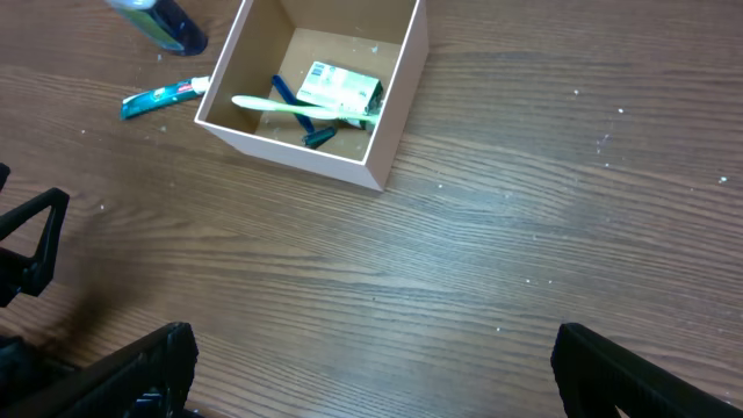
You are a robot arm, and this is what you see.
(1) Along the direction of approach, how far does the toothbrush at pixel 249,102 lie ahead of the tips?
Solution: 13.9in
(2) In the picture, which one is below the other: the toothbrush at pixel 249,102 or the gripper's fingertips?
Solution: the gripper's fingertips
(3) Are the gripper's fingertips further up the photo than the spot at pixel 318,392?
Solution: yes
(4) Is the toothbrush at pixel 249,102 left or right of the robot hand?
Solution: left
